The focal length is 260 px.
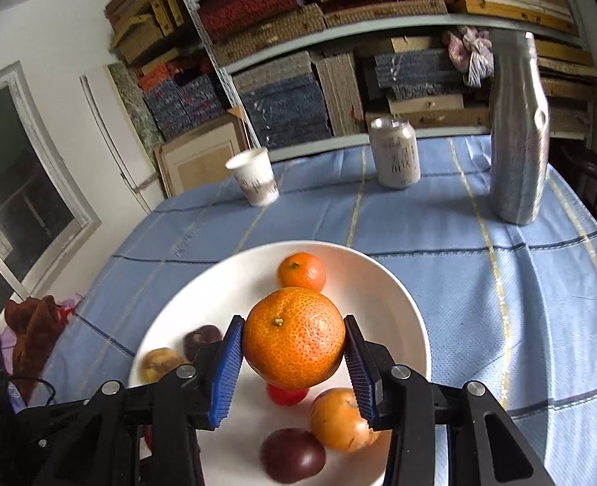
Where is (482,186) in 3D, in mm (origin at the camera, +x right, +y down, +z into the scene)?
(253, -80, 291)

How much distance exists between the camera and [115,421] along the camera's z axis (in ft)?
0.15

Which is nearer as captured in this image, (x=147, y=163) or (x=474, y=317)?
(x=474, y=317)

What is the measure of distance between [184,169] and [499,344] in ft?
5.03

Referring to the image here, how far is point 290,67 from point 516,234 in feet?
3.82

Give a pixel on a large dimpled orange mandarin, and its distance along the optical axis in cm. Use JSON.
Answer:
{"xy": [294, 343], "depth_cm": 9.7}

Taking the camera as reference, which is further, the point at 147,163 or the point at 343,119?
the point at 147,163

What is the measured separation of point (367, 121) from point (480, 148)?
0.86 metres

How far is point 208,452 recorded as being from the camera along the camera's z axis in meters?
0.15

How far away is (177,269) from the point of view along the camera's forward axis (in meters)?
0.38

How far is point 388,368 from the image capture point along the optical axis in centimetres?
7.7

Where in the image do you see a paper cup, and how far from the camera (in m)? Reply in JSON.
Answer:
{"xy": [252, 176], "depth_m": 0.400}

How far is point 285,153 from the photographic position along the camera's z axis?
4.320ft

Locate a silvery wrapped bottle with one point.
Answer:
[517,136]

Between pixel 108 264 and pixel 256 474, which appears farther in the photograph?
pixel 108 264

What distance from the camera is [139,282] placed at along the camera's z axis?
0.38m

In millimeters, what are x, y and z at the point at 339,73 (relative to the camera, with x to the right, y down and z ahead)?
(183, -761, 997)

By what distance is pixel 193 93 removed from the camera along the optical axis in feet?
4.01

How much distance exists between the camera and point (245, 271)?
276 millimetres
